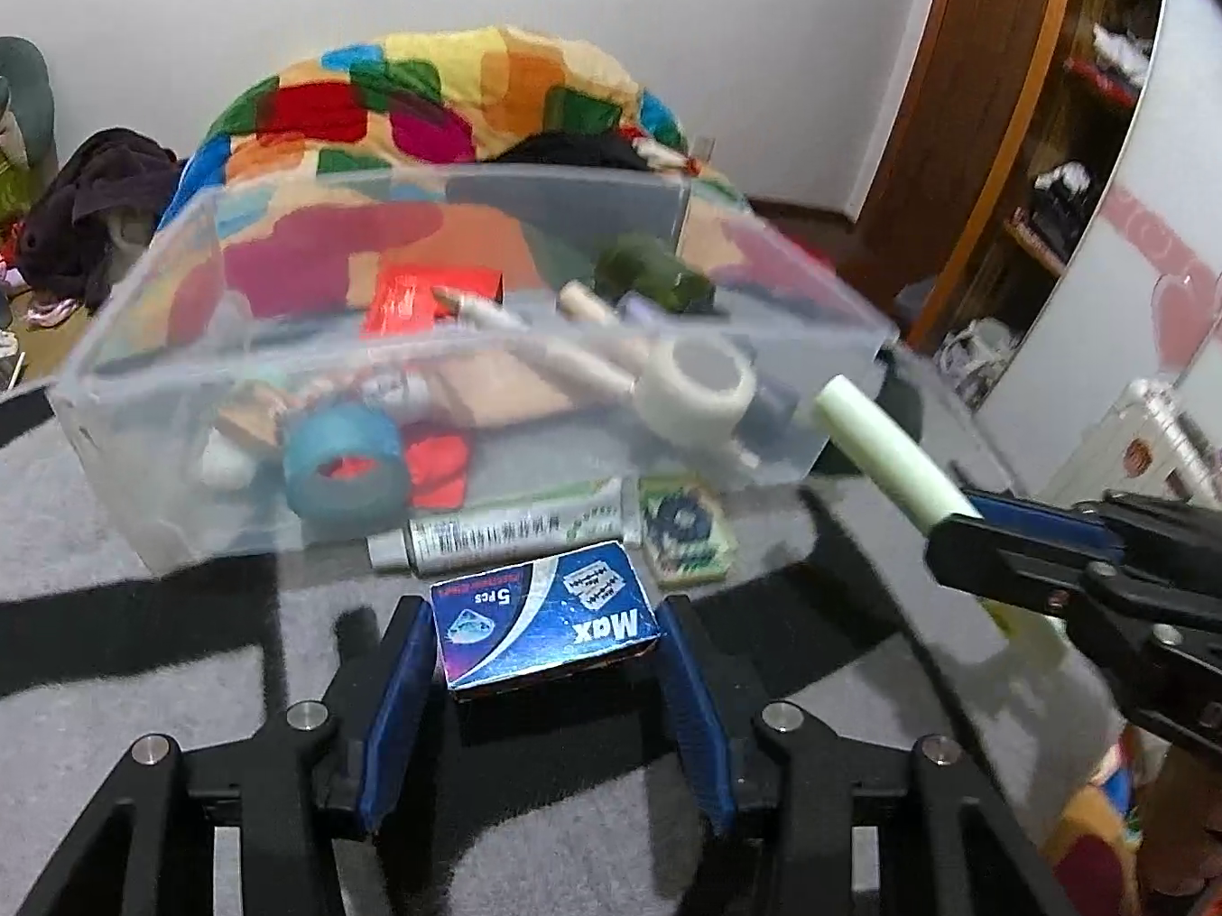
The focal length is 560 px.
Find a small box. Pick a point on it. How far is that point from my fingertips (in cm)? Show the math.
Where the fingertips would meet: at (546, 615), depth ≈ 13.1 cm
Small box: at (574, 611), depth ≈ 11.9 cm
Ahead = object depth - fingertip depth = 11.9 - 13.1 = -1.2 cm
Right of the fingertips ≈ 0.6 cm
Down from the fingertips ≈ -0.4 cm
Straight-line distance = √(ahead² + right² + down²) = √((-1.2)² + 0.6² + (-0.4)²) = 1.4 cm
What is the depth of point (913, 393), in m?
0.277
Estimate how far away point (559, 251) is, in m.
0.275
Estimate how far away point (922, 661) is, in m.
0.153
